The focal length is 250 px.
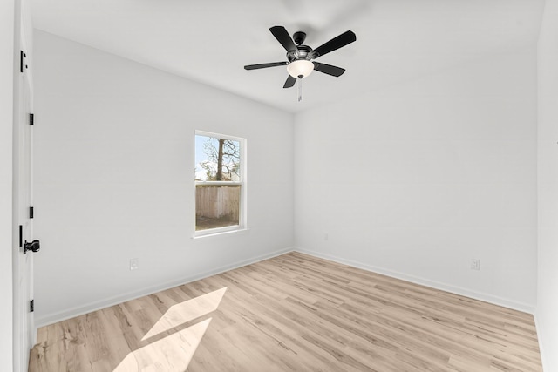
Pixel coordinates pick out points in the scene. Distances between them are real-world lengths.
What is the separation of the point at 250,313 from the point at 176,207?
1.61 meters

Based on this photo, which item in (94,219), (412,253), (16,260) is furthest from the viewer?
(412,253)

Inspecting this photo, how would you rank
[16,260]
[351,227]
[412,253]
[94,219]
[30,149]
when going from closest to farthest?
[16,260]
[30,149]
[94,219]
[412,253]
[351,227]

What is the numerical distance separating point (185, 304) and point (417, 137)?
3.52 meters

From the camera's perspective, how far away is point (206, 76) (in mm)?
3307

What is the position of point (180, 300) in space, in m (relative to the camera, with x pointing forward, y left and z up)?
(2.86, 1.11, -1.29)

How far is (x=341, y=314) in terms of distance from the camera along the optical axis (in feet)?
8.38

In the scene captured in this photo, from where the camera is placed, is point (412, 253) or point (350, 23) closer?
point (350, 23)

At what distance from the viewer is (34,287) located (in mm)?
2293

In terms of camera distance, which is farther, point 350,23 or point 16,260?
point 350,23

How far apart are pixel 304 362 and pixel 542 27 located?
11.3ft

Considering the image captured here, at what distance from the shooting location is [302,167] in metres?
4.82

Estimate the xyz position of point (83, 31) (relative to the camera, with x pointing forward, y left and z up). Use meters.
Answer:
(2.37, 1.84, 1.45)

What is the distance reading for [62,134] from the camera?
2.43 metres

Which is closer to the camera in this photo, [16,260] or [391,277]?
[16,260]

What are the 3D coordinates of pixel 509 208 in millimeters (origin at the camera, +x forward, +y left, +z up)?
(2711, -2477, -243)

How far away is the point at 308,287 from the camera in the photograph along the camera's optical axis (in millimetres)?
3227

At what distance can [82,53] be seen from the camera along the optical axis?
2555mm

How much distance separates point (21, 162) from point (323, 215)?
385 cm

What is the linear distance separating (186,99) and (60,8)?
56.7 inches

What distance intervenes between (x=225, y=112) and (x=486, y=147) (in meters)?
3.37

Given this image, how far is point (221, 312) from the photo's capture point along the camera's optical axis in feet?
8.55

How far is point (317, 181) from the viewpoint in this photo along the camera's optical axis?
4.55 meters
